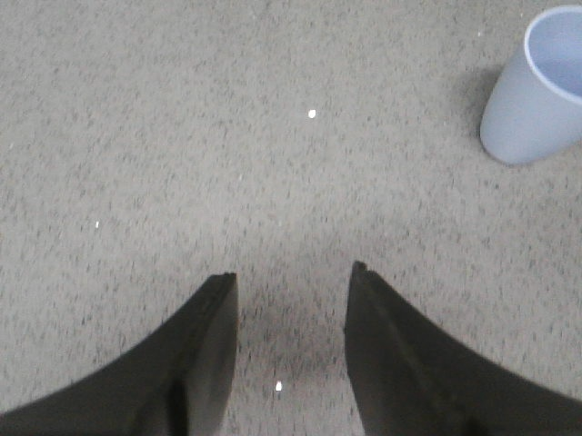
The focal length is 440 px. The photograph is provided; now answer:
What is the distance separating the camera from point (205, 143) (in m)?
0.369

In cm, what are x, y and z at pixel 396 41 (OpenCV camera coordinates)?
(9.7, -14.4, 41.2)

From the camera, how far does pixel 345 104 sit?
0.385 meters

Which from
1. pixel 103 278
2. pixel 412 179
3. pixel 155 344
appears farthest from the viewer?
pixel 412 179

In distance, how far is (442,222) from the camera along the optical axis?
343 millimetres

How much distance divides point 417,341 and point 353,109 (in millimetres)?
320

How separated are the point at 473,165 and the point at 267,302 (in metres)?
0.197

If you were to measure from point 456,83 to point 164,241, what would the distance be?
0.922 ft

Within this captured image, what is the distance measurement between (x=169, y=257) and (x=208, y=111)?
5.11 inches

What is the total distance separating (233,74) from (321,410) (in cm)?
27.9

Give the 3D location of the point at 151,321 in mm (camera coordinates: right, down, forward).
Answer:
(-98, 86, 314)

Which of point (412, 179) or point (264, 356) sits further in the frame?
point (412, 179)

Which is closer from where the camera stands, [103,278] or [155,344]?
[155,344]

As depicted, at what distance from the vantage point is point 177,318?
0.300 ft

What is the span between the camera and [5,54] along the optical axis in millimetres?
404

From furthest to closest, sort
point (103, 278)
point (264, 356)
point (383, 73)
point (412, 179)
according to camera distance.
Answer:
1. point (383, 73)
2. point (412, 179)
3. point (103, 278)
4. point (264, 356)

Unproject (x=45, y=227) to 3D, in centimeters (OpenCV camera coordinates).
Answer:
(-18.6, 2.3, 34.0)

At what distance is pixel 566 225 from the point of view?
342mm

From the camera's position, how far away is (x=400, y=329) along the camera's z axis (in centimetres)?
8.5

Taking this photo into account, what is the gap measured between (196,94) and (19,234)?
0.177 m

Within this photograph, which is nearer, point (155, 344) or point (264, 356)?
point (155, 344)

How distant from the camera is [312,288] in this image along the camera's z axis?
32.3 cm

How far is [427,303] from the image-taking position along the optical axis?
31.9 centimetres
